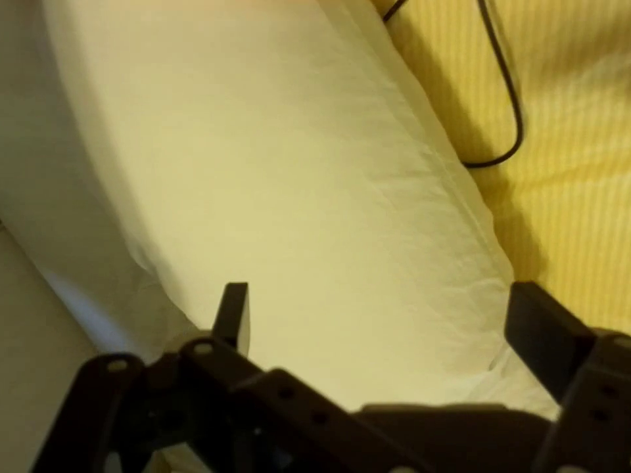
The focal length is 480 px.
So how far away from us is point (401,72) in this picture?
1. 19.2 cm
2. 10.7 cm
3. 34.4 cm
3
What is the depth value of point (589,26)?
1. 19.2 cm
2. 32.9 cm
2
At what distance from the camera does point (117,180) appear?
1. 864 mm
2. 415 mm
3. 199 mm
2
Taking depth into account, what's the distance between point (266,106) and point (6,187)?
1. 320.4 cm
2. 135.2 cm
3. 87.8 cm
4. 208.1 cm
3
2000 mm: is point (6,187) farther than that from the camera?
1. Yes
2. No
2
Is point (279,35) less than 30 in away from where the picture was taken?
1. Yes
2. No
1
